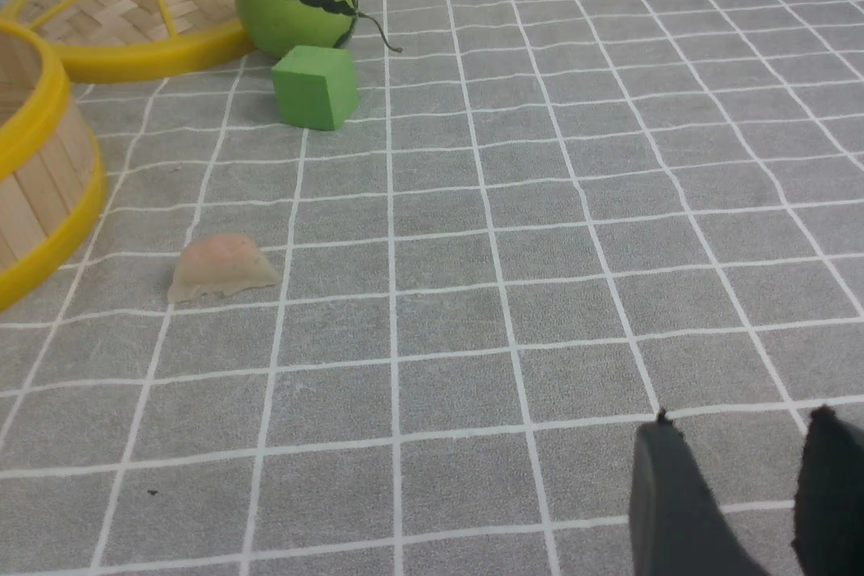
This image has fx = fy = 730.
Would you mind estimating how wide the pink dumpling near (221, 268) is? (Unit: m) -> roughly 0.042 metres
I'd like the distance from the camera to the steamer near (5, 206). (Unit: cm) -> roughly 30.6 centimetres
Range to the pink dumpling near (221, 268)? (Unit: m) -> roughly 0.331 metres
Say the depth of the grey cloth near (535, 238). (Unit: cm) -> roughly 34.0 centimetres
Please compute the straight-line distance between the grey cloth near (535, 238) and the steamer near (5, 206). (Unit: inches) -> roughly 9.0 inches
